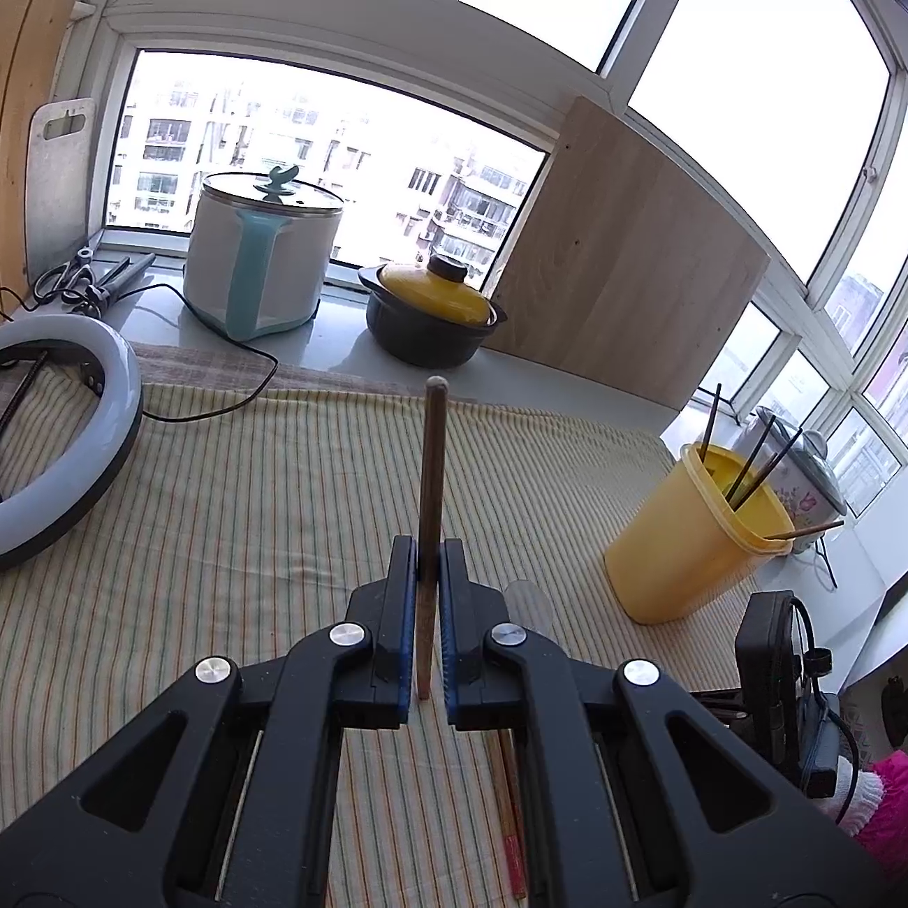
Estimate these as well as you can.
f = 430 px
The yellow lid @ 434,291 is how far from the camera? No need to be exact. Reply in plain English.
Maybe 470 millimetres.
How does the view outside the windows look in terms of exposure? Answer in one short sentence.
The view outside is overexposed and looks washed out.
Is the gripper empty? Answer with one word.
No
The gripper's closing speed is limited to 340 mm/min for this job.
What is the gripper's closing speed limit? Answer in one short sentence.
The closing speed limit is 340 mm/min.
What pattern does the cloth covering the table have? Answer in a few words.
Thin colored stripes
